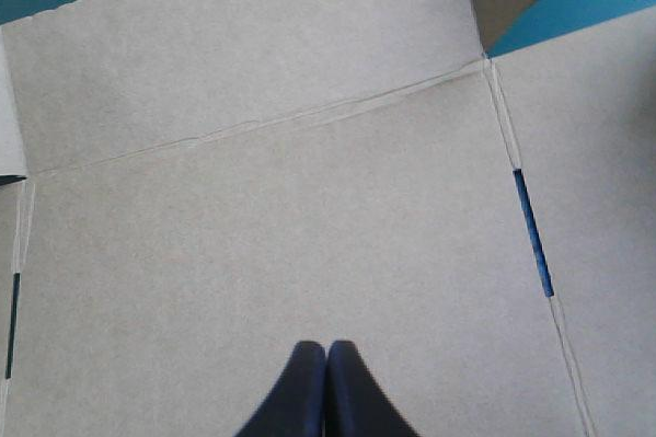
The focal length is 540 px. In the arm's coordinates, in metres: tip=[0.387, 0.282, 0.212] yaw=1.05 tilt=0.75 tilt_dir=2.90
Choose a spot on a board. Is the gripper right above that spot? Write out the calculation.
Board: pixel (276, 219)
Where the gripper would land: (391, 409)
Gap right in the image ~ -0.056 m
Gap up in the image ~ 0.092 m
Image right, in the arm's axes = (cos(yaw), sin(yaw)) = (cos(1.05), sin(1.05)) = (0.498, 0.867)
Image up, in the arm's axes = (-sin(yaw), cos(yaw)) = (-0.867, 0.498)
Move = gap right * image right + gap up * image up = -0.056 * (0.498, 0.867) + 0.092 * (-0.867, 0.498) = (-0.108, -0.003) m
Target = tip + move = (0.387, 0.282) + (-0.108, -0.003) = (0.279, 0.279) m
Distance to move = sqrt((-0.108)**2 + (-0.003)**2) = 0.108 m
Lined up (within 0.02 m)? 0.108 >= 0.02, so no
